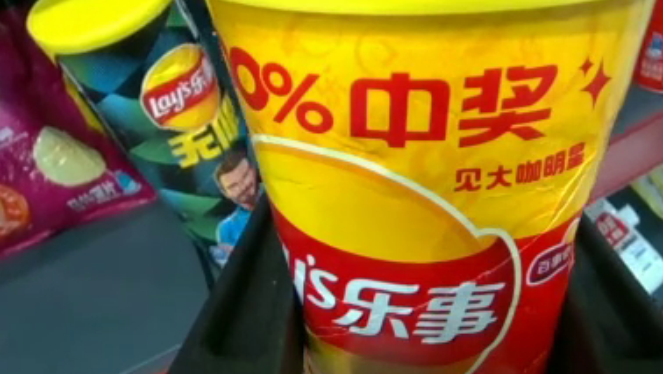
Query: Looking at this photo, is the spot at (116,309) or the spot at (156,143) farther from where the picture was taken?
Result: I think the spot at (116,309).
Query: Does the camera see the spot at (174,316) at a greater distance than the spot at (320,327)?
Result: yes
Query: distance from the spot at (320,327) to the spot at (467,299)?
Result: Around 2.5 centimeters.
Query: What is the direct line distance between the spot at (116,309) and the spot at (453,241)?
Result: roughly 39.4 centimeters
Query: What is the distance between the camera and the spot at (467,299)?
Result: Depth: 8.1 centimeters.
